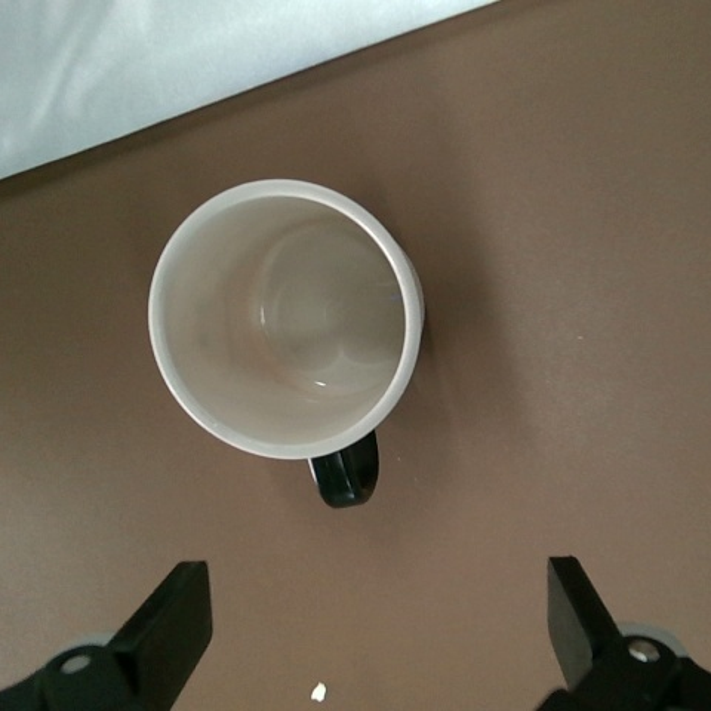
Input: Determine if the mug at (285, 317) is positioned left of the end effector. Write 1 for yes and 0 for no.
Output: 1
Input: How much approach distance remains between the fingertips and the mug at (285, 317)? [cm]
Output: around 13.0 cm
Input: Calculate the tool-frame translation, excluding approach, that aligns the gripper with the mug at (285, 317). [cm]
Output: left: 5.4 cm, then up: 6.5 cm
